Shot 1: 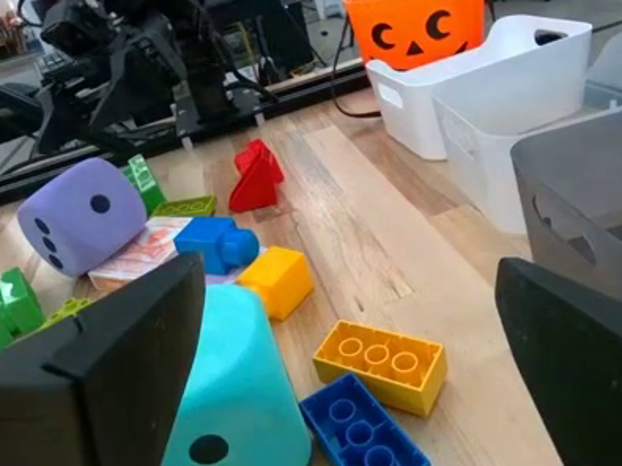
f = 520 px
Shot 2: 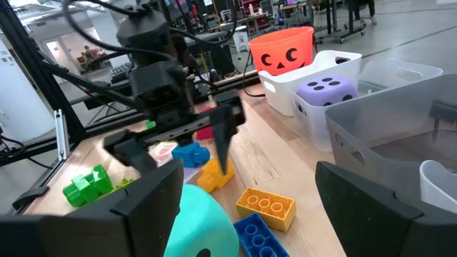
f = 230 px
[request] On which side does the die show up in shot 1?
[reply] Left
